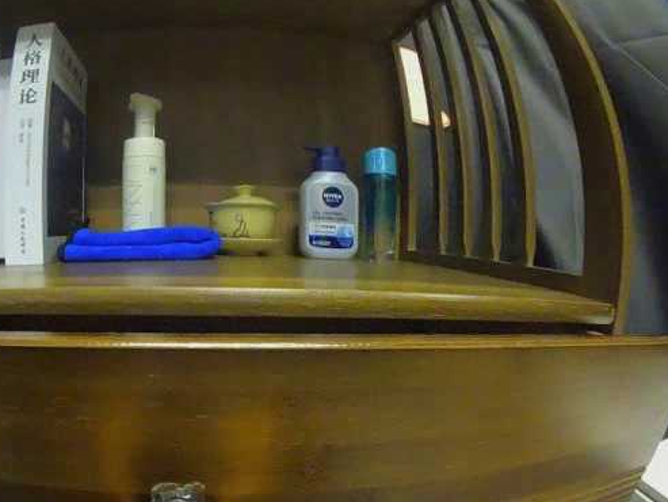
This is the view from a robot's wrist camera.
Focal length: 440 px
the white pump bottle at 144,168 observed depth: 16.0in
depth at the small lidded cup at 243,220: 17.5in
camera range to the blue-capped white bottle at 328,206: 18.6in
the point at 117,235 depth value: 13.7in
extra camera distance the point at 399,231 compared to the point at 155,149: 7.1in
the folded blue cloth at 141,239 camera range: 13.9in
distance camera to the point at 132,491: 4.5in
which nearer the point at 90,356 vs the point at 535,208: The point at 90,356
